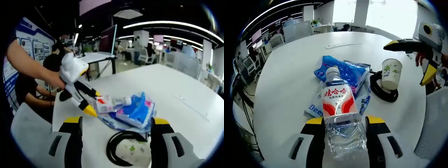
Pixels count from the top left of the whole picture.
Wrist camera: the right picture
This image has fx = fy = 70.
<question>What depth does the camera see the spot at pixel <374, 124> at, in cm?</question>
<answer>7.6 cm</answer>
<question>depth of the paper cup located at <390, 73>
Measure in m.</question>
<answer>0.169 m</answer>
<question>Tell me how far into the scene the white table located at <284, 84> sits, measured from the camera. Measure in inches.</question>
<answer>7.6 in</answer>
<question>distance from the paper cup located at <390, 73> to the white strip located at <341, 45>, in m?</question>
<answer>0.363 m</answer>
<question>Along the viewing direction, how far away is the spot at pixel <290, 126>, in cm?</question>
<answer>11.7 cm</answer>
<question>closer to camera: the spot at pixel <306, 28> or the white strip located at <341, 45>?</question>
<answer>the white strip located at <341, 45></answer>
